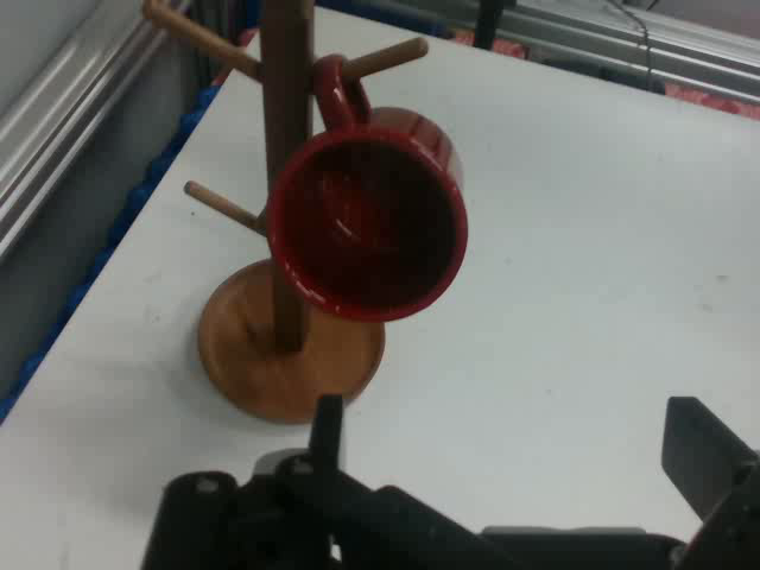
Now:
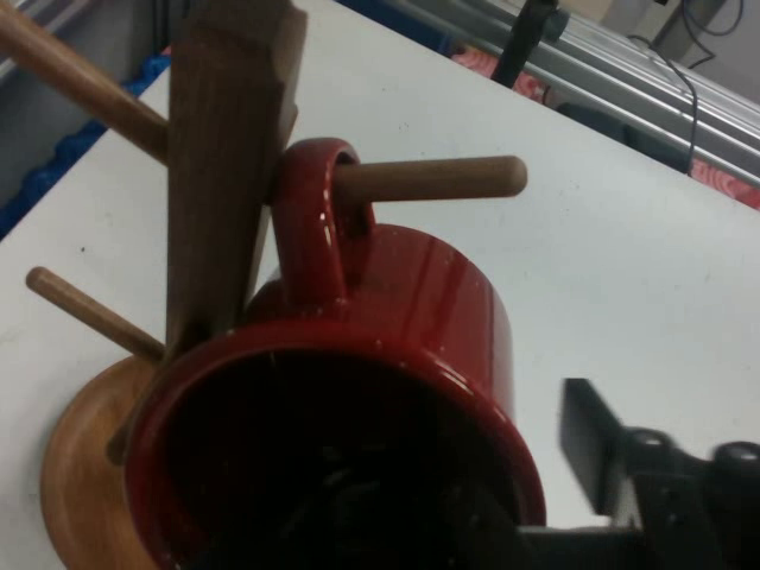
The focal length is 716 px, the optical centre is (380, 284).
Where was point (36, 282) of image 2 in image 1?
[189, 189]
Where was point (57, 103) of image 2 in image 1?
[141, 135]
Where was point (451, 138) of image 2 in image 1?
[441, 94]
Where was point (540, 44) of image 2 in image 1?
[506, 12]
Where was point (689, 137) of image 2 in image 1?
[646, 63]
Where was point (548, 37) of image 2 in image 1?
[507, 4]
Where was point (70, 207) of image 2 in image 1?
[177, 187]
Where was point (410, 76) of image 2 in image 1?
hidden
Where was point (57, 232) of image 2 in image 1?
[173, 205]
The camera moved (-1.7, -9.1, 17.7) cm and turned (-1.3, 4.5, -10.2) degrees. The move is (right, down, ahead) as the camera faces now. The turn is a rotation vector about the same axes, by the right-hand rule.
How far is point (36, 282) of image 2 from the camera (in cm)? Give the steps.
Same point in image 1: (189, 189)
Lens distortion: small
Corrected for the turn = (189, 189) rotated by (1.3, -4.5, 10.2) degrees = (149, 132)
Disparity in y = 132 − 282 = -150 px
Pixels from centre = 132 − 284 = -152 px
Depth = (focal length × move down − pixels from centre × move ahead) / disparity = (716 × (-9.1) − (-152) × 17.7) / (-150) = (-6515.6 − (-2690.4)) / (-150) = -3825.2 / (-150) = 25.5 cm
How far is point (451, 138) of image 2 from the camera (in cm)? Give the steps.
Same point in image 1: (441, 94)
Lens distortion: small
Corrected for the turn = (441, 94) rotated by (1.3, -4.5, 10.2) degrees = (419, 87)
Disparity in y = 87 − 138 = -51 px
Pixels from centre = 87 − 284 = -197 px
Depth = (focal length × move down − pixels from centre × move ahead) / disparity = (716 × (-9.1) − (-197) × 17.7) / (-51) = (-6515.6 − (-3486.9)) / (-51) = -3028.7 / (-51) = 59.4 cm
